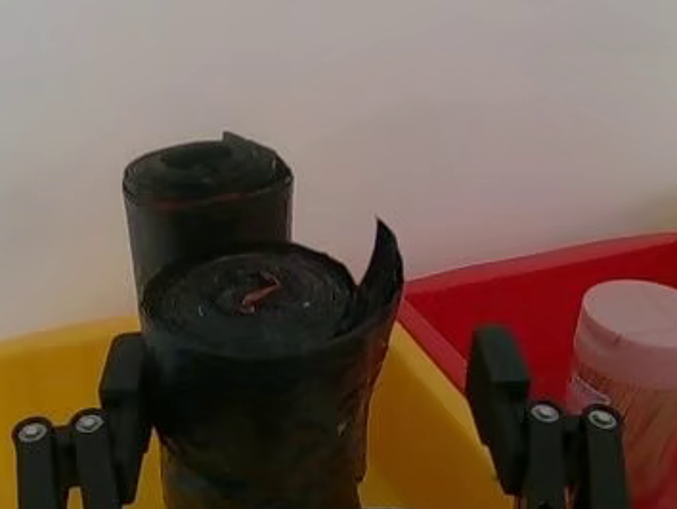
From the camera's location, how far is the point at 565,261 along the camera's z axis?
0.391 m

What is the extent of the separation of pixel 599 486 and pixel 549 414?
0.018 meters

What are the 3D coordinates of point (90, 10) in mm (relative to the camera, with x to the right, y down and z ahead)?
(-100, -99, 299)

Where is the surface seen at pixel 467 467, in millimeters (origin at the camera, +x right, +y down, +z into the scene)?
(46, 77, 273)

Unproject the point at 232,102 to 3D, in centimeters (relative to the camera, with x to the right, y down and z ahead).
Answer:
(-4.8, -6.9, 33.8)

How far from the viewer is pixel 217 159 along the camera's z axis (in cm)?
22.6

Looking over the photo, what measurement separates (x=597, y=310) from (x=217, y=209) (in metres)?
0.181

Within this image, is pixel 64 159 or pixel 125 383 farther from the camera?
pixel 64 159

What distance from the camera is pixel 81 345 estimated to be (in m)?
0.323

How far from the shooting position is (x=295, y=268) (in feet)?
0.546

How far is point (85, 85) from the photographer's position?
312 millimetres

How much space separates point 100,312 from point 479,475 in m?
0.199

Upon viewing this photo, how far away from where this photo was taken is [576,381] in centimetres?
33.0

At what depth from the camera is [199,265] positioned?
0.167 metres

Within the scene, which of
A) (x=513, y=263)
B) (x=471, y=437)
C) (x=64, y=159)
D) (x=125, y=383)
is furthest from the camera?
(x=513, y=263)

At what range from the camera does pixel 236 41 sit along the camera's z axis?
325 millimetres

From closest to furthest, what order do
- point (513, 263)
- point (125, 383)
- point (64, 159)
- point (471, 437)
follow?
point (125, 383) → point (471, 437) → point (64, 159) → point (513, 263)

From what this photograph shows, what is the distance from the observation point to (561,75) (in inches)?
15.20

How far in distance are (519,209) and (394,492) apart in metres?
0.170

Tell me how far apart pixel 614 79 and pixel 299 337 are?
32.0cm

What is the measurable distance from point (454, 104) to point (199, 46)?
0.417 ft

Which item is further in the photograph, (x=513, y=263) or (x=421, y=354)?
(x=513, y=263)

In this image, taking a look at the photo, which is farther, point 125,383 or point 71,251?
point 71,251
